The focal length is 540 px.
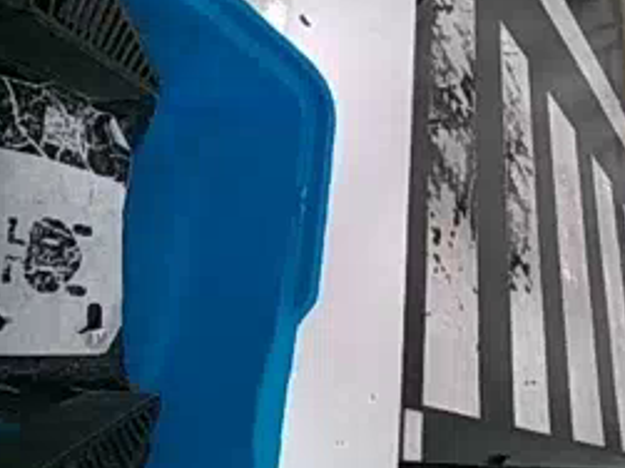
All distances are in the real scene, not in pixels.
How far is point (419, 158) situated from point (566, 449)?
5.551 feet

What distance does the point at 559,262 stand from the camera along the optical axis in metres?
3.015

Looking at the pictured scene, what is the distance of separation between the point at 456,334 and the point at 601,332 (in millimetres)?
1979

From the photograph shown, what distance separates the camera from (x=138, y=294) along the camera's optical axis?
25.4 centimetres

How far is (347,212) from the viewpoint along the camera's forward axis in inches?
15.44

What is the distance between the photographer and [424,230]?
76.87 inches

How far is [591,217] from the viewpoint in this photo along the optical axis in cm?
374.6

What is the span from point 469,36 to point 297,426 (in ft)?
8.856

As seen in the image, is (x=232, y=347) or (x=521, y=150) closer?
(x=232, y=347)

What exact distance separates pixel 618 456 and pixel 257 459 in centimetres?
377.7

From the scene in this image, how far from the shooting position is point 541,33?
3.689m

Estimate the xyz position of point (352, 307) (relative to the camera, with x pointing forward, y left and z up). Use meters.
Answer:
(0.373, -0.028, -0.051)

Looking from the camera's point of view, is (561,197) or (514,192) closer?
(514,192)

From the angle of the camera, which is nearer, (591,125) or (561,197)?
(561,197)

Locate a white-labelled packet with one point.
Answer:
(38, 250)

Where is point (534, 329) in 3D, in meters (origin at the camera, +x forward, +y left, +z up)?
(2.546, -1.082, -0.469)

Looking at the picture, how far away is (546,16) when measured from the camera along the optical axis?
392.1cm

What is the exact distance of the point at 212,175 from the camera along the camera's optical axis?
27.3cm
